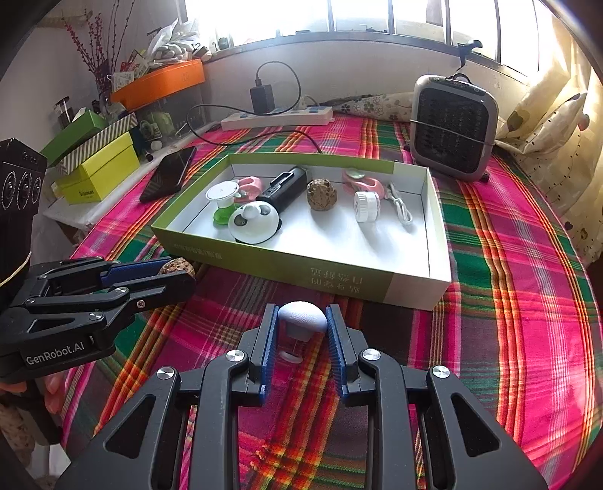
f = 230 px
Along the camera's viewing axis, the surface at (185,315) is 16.0 cm out.
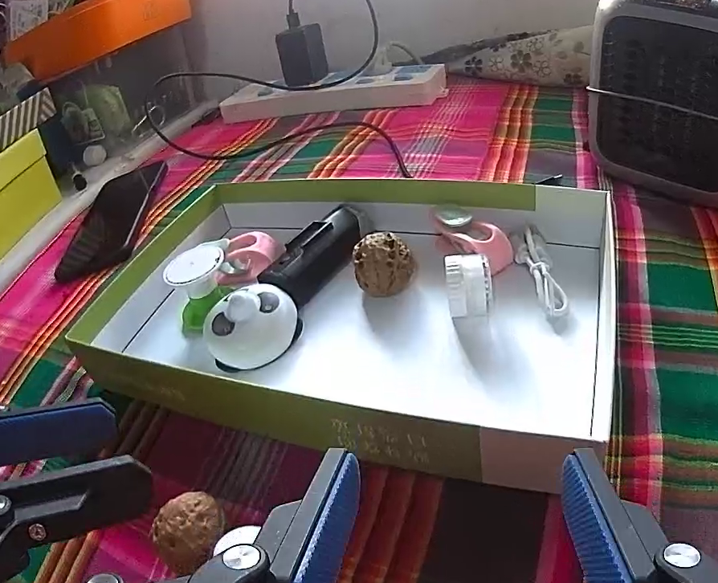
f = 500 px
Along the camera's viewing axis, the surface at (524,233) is 24.7 cm out.
